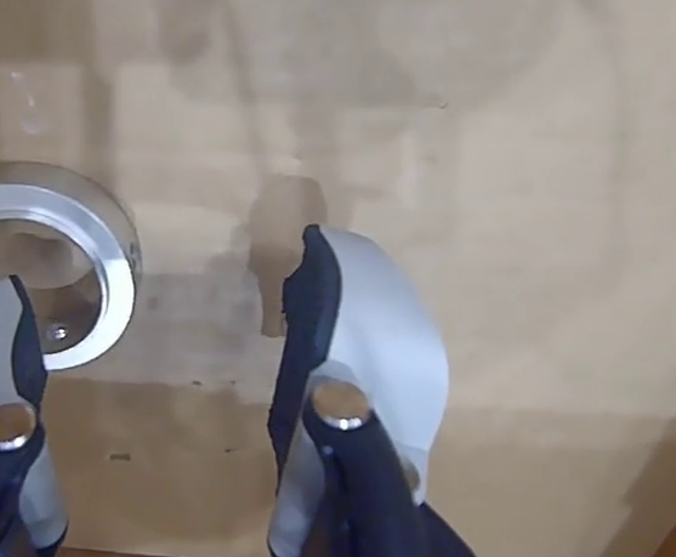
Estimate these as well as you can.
Looking through the camera, the spot at pixel x=465, y=330 is about 157 mm away.
Depth-wise, of the spot at pixel x=539, y=73 and the spot at pixel x=380, y=431, the nearer is the spot at pixel x=380, y=431.
Seen from the camera, the spot at pixel x=16, y=382 lies at a depth of 86 mm.
The camera depth at the spot at pixel x=472, y=203 is 139 mm.
